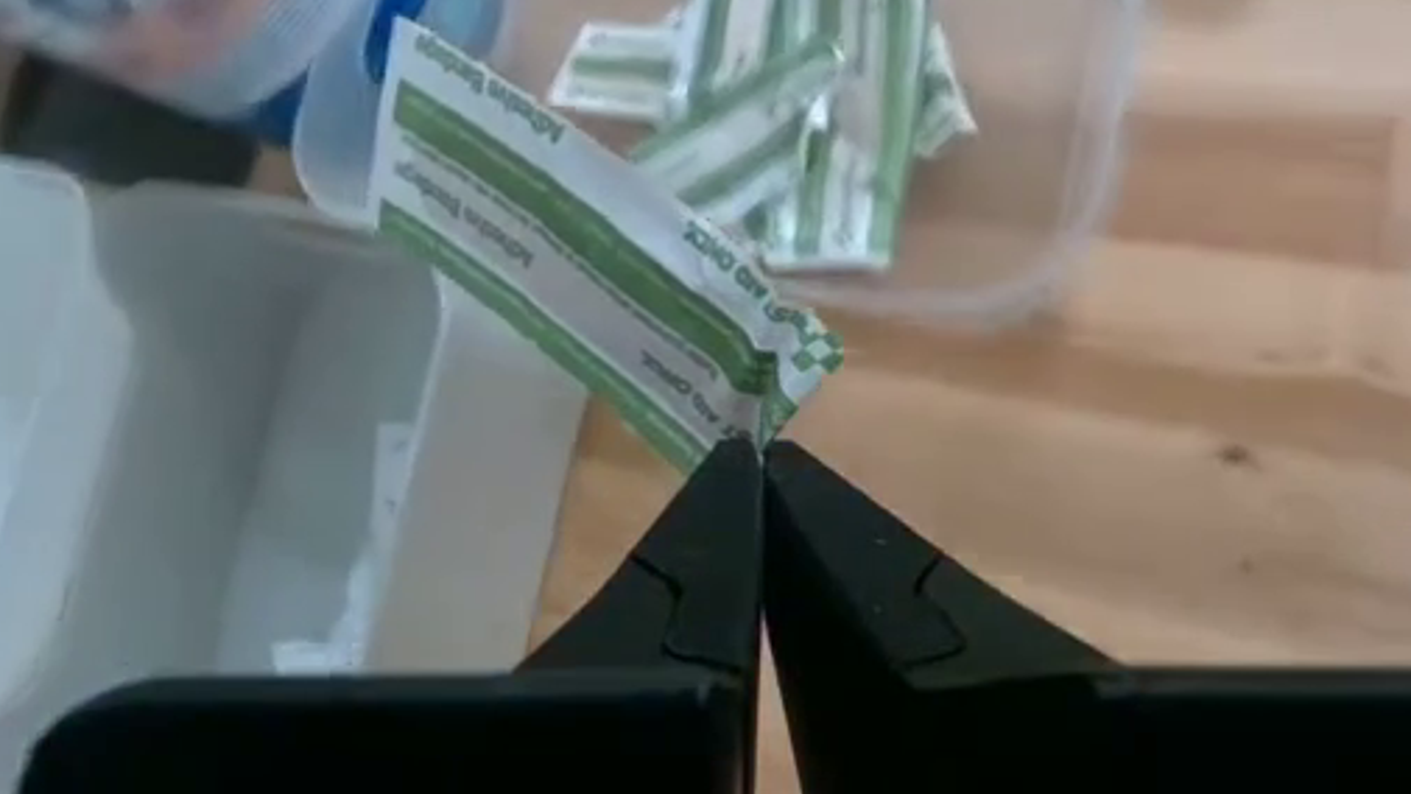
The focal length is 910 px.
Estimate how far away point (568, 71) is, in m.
0.289
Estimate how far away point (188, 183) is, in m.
0.372
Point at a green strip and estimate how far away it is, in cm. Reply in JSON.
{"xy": [649, 417], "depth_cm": 13.0}
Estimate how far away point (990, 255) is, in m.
0.236
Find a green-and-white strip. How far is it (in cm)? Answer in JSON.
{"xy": [725, 160], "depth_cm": 25.1}
